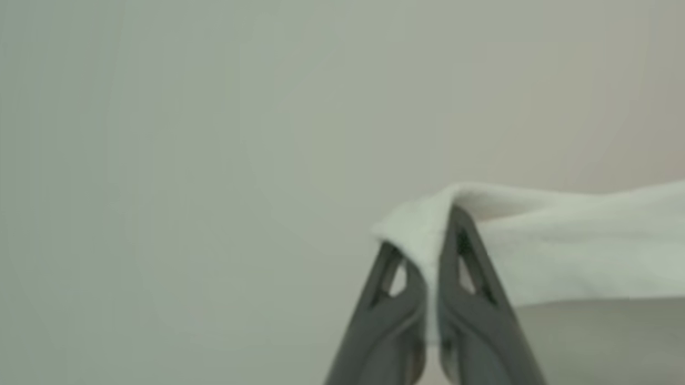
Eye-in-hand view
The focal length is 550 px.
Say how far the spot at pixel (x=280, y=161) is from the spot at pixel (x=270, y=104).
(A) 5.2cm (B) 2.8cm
(B)
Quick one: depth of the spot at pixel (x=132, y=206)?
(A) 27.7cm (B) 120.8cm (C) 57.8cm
(A)
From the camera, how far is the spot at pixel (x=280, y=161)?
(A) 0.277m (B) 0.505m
(A)
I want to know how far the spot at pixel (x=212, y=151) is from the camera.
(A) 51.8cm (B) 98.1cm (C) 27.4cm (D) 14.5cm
(C)
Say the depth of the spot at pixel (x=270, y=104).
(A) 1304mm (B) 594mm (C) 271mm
(C)
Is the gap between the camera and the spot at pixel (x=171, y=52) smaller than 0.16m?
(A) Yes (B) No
(B)
